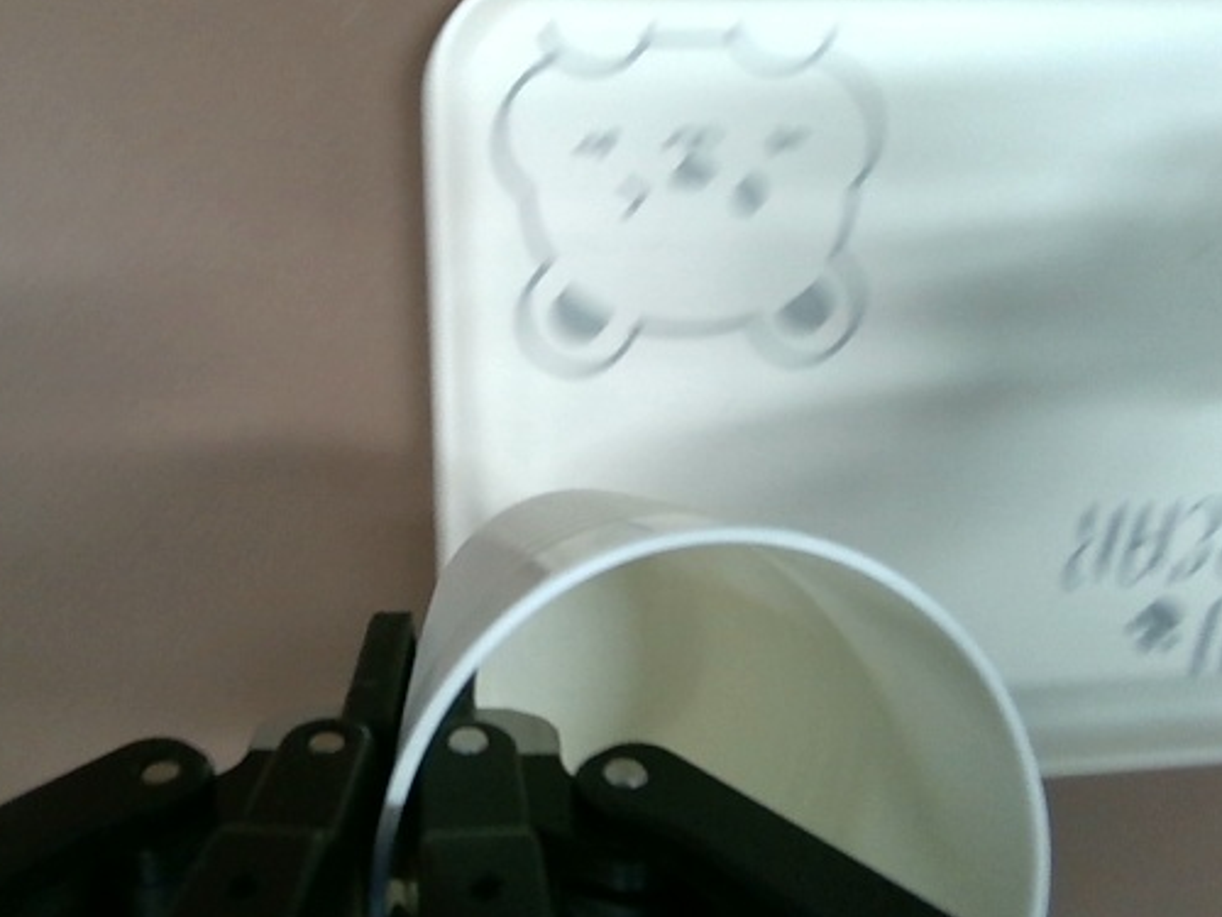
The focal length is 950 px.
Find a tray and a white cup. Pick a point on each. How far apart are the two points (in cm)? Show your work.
Tray: pixel (859, 250), depth ≈ 25.5 cm
White cup: pixel (778, 659), depth ≈ 17.0 cm
Offset in the image plane ≈ 9.5 cm
Depth offset = 25.5 − 17.0 = 8.5 cm
Straight-line distance = √(offset in the image plane² + depth offset²) = √(9.5² + 8.5²) = 12.7 cm
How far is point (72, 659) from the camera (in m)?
0.248
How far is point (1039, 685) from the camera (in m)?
0.272
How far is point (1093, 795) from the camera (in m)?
0.279
